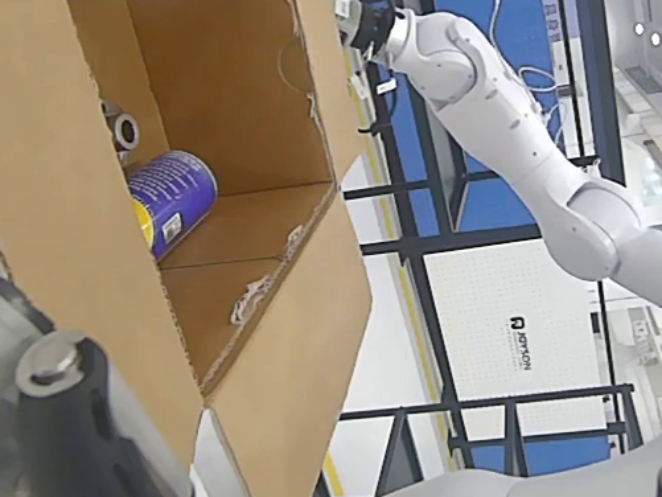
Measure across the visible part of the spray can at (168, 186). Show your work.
Physical span ≈ 5.9 cm
Edge pixels: (153, 159), (191, 229)
Apparent span = √((191 − 153)² + (229 − 159)²) = 80 px
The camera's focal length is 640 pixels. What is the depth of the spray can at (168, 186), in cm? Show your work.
Depth = focal length × physical span ÷ apparent span = 640 × 5.9 ÷ 80 = 47.2 cm
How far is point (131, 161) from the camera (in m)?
0.520
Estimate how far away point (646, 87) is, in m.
6.442
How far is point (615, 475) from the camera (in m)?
0.568
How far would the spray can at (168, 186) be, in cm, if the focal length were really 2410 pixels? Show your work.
Depth = focal length × physical span ÷ apparent span = 2410 × 5.9 ÷ 80 = 177.7 cm
